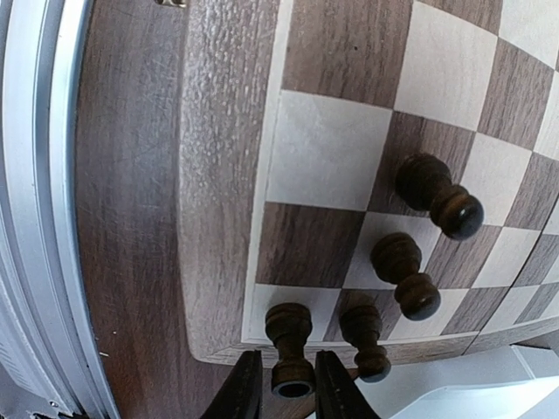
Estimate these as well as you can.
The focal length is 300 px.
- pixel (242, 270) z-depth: 0.092 m.
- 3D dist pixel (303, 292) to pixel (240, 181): 0.045 m.
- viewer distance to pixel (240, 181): 0.078 m.
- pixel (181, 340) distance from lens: 0.146 m.
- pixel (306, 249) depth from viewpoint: 0.090 m.
